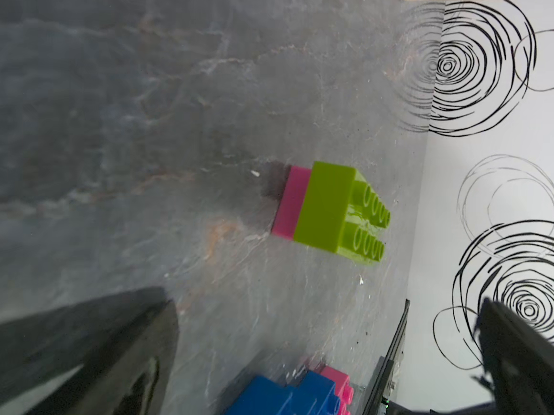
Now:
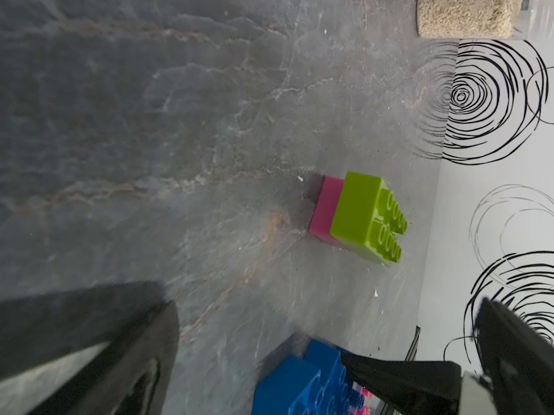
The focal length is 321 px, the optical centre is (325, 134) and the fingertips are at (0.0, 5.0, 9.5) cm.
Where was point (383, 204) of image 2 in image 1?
[359, 199]
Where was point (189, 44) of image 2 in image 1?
out of view
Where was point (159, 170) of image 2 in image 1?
out of view
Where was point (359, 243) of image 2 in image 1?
[330, 251]
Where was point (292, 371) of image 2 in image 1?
[260, 392]
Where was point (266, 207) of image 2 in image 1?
[204, 216]
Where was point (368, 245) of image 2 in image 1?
[341, 252]
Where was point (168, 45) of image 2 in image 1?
out of view
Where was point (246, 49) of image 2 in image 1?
[147, 1]
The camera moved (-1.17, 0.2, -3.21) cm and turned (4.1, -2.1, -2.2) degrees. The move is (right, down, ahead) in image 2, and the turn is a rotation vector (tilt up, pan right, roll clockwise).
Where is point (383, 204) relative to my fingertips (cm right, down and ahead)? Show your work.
Match in image 1: (359, 199)
Lens distortion: small
With the camera's turn undone = (359, 199) rotated by (-4.1, 2.1, 2.2) degrees = (369, 225)
Parallax in y = 225 - 204 = 21 px
Pixels from centre = 225 - 134 = 91 px
Depth = (focal length * move down - pixels from centre * move ahead) / parallax = (321 * 0.2 - 91 * (-3.21)) / 21 = (64.2 - (-292.11)) / 21 = 356.31 / 21 = 17.0 cm
Right of the camera ~ 3.1 cm
Down from the camera ~ 3.5 cm
Offset = (right, down, depth) - fingertips = (3.1, 3.5, 17.0) - (0.0, 5.0, 9.5) = (3.1, -1.5, 7.5) cm
Would closing now pinch that exact spot? no
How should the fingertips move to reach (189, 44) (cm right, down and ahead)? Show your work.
Match in image 1: out of view, so can't triangulate
Estimated depth ~ 9.4 cm
Right of the camera = (x - centre x) * depth / focal length = (189 - 325) * 9.4 / 321 = -4.0 cm
Down from the camera = (y - centre y) * depth / focal length = (44 - 134) * 9.4 / 321 = -2.6 cm
Offset = (right, down, depth) - fingertips = (-4.0, -2.6, 9.4) - (0.0, 5.0, 9.5) = (-4.0, -7.6, -0.1) cm
Would closing now pinch that exact spot? no
